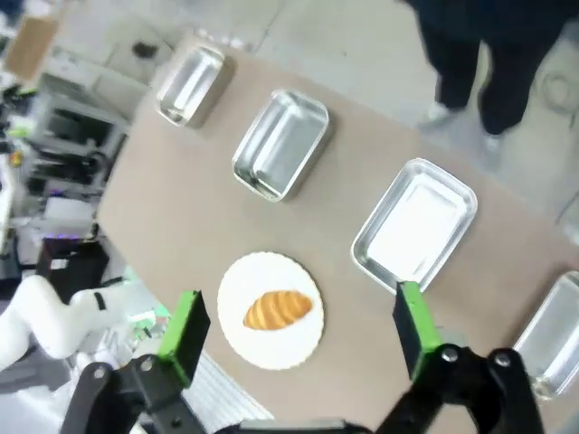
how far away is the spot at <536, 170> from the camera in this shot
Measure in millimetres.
1018 millimetres
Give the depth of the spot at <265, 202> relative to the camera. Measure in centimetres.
54.6 centimetres
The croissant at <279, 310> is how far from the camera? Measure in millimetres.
510 millimetres
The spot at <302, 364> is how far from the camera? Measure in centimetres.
49.2 centimetres
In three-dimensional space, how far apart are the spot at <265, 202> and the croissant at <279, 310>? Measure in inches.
7.0 inches
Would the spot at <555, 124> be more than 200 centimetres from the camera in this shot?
no
